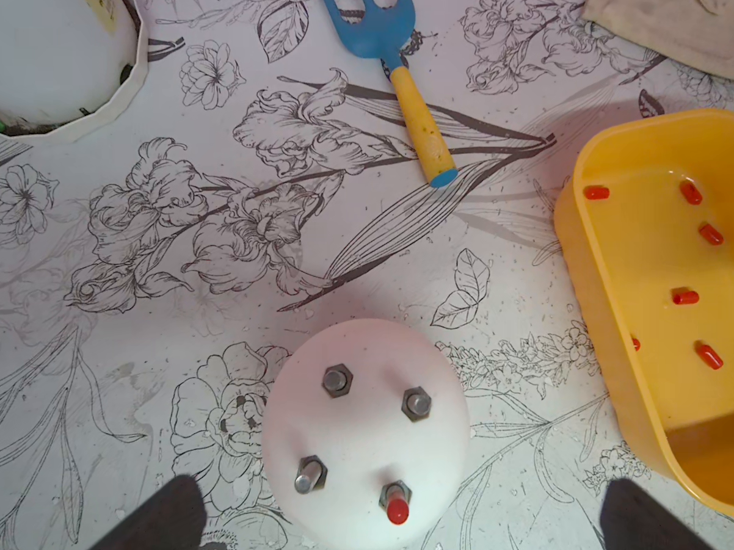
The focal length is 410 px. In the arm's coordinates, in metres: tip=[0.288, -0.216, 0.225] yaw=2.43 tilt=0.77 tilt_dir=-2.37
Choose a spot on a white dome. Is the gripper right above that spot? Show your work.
White dome: at (365, 436)
Spot straight below the gripper: (387, 454)
Error right in the picture ≈ -0.011 m
Error up in the picture ≈ 0.008 m
Picture right, in the arm's axes = (cos(yaw), sin(yaw)) = (cos(2.43), sin(2.43)) = (-0.757, 0.653)
Picture up, in the arm's axes = (-sin(yaw), cos(yaw)) = (-0.653, -0.757)
Move = error right · picture right + error up · picture up = -0.011 · (-0.757, 0.653) + 0.008 · (-0.653, -0.757) = (0.003, -0.013) m
New position = tip + move = (0.288, -0.216) + (0.003, -0.013) = (0.291, -0.229) m
Distance to move = √(0.003² + (-0.013)²) = 0.013 m
Lined up (within 0.02 m)? 0.013 < 0.02, so yes
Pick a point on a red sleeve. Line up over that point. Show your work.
Red sleeve: at (396, 509)
Spot straight below the gripper: (387, 454)
Error right in the picture ≈ 0.002 m
Error up in the picture ≈ -0.018 m
Picture right, in the arm's axes = (cos(yaw), sin(yaw)) = (cos(2.43), sin(2.43)) = (-0.757, 0.653)
Picture up, in the arm's axes = (-sin(yaw), cos(yaw)) = (-0.653, -0.757)
Move = error right · picture right + error up · picture up = 0.002 · (-0.757, 0.653) + (-0.018) · (-0.653, -0.757) = (0.010, 0.015) m
New position = tip + move = (0.288, -0.216) + (0.010, 0.015) = (0.298, -0.201) m
Distance to move = √(0.010² + 0.015²) = 0.018 m
Already lined up (within 0.02 m)? 0.018 < 0.02, so yes
